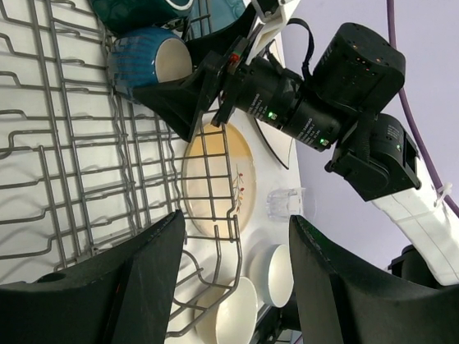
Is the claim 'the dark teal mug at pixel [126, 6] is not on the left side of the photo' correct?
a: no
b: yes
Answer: a
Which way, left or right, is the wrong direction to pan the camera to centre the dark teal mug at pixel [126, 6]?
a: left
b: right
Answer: b
